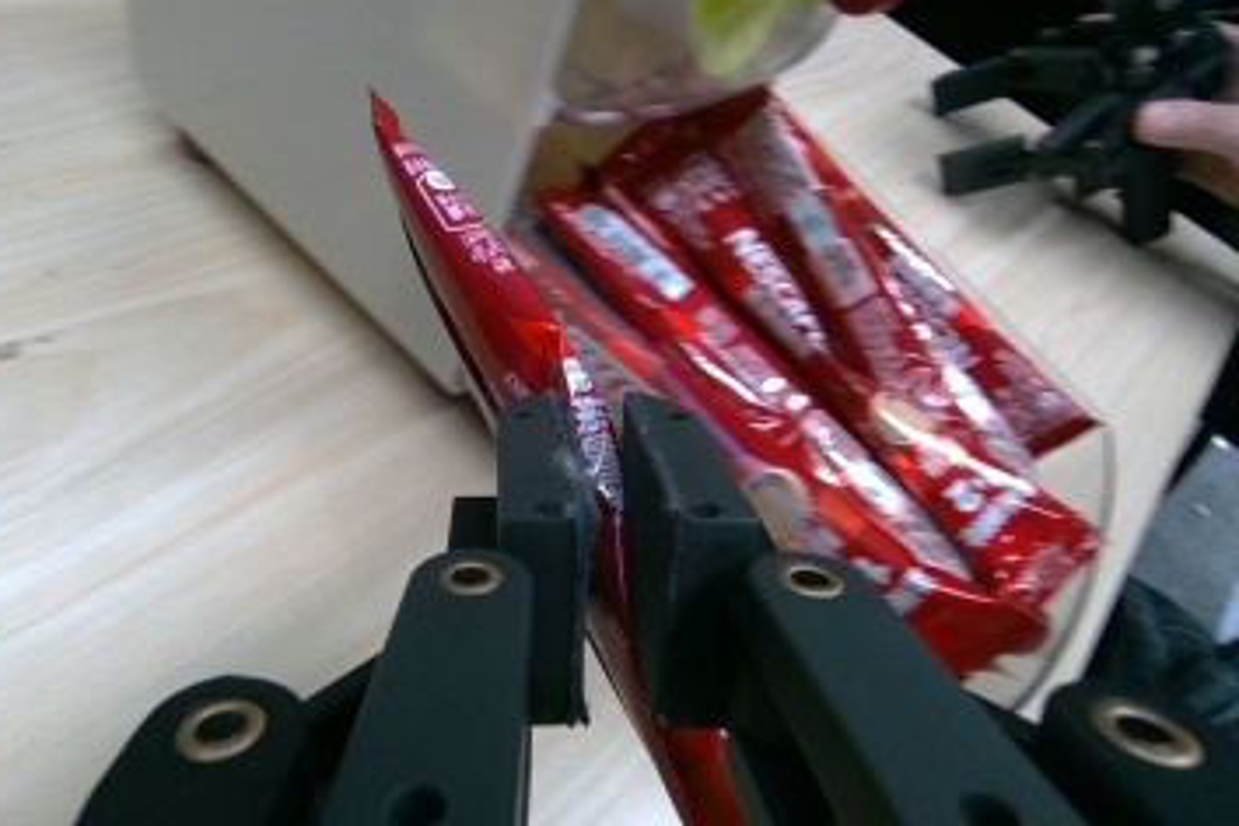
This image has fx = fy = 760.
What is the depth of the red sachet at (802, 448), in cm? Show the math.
Actual size: about 14.6 cm
Endpoints: (548, 191), (1006, 653)
Size in pixels = sqrt((1006 - 548)^2 + (653 - 191)^2) = 651 px
Depth = focal length * actual size / size in pixels = 760 * 14.6 / 651 = 17.0 cm
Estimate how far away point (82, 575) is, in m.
0.173
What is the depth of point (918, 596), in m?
0.151
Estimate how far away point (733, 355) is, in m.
0.173
